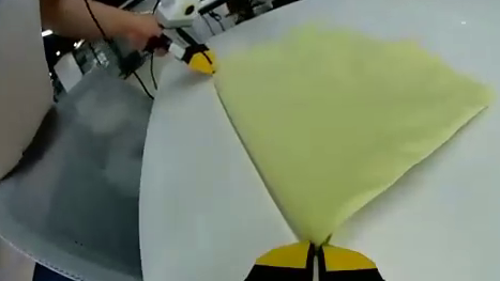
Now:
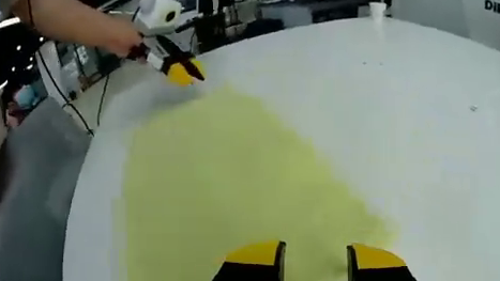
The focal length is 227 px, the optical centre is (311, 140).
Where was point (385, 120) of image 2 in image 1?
[452, 40]
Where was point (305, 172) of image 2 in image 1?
[411, 67]
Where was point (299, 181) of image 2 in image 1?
[409, 72]
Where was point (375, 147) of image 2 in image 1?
[453, 55]
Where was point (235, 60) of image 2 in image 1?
[292, 16]
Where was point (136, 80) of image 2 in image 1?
hidden
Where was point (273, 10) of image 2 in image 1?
out of view
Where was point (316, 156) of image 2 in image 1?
[414, 59]
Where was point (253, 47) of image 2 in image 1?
[304, 7]
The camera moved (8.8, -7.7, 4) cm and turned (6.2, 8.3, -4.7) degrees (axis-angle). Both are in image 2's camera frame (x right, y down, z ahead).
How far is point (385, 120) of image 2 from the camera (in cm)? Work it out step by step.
Same point in image 1: (452, 40)
Lens distortion: too large to triangulate
Depth ≈ 26.9 cm
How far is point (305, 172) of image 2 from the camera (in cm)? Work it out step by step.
Same point in image 1: (411, 67)
Lens distortion: too large to triangulate
Depth ≈ 20.6 cm
